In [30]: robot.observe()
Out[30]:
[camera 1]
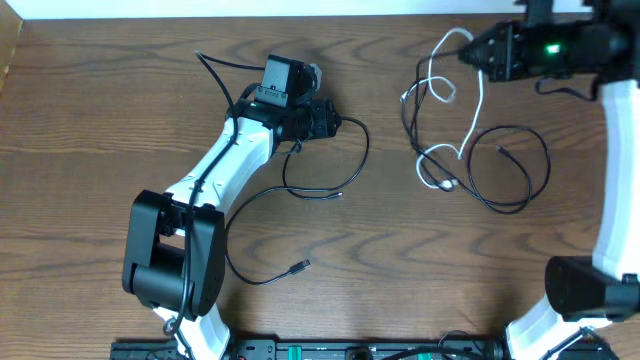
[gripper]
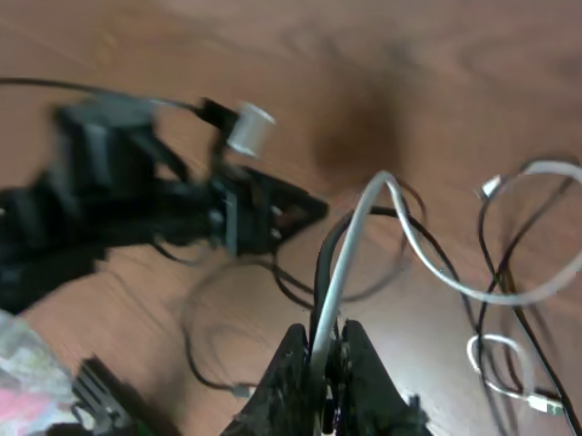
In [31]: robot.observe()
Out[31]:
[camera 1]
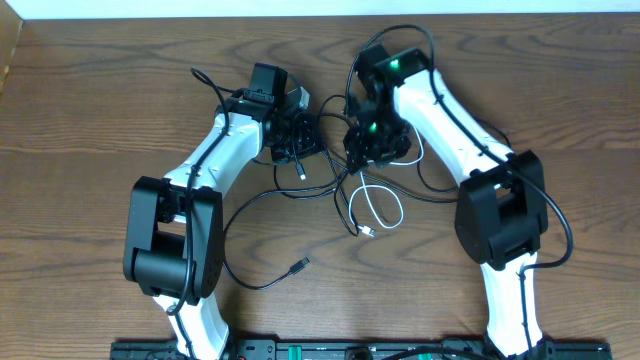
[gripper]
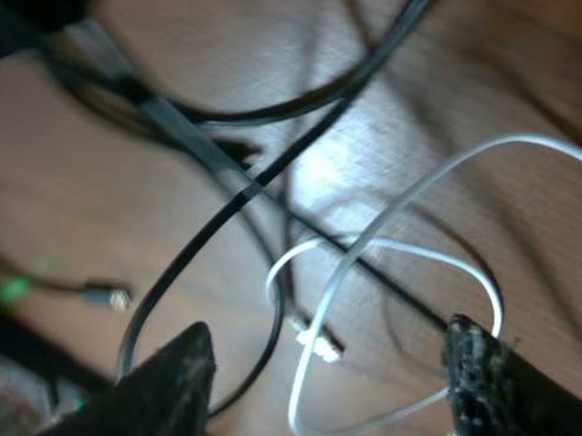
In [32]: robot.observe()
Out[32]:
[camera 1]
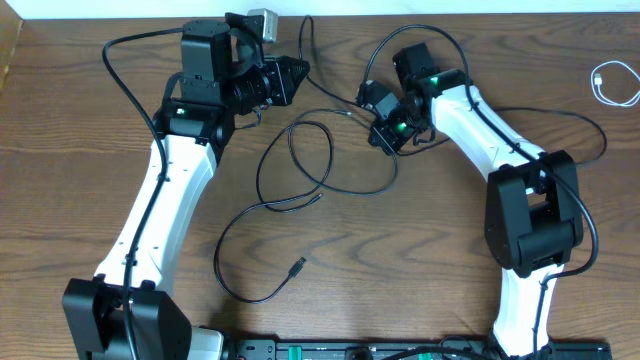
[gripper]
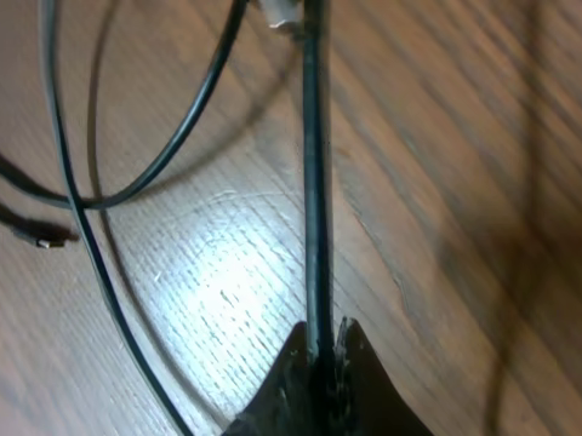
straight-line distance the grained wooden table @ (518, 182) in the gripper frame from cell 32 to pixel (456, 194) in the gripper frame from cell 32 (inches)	0.8
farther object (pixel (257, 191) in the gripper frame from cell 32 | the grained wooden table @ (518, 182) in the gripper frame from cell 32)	pixel (257, 191) in the gripper frame from cell 32
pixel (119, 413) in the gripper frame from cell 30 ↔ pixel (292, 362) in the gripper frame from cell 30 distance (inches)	26.9
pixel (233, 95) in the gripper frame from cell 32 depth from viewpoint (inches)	6.3
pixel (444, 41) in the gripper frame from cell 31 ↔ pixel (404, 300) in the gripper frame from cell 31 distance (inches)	4.5
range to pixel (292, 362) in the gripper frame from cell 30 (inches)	2.8
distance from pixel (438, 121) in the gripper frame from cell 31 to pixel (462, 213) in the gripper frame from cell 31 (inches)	1.5
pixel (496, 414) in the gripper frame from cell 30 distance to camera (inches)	14.6
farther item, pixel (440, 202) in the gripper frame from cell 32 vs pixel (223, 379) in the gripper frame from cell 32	pixel (223, 379) in the gripper frame from cell 32
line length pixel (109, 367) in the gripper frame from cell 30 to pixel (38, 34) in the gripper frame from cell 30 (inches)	26.7
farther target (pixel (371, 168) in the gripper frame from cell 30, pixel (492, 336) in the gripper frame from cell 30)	pixel (371, 168) in the gripper frame from cell 30
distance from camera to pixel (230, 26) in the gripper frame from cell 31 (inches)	5.7
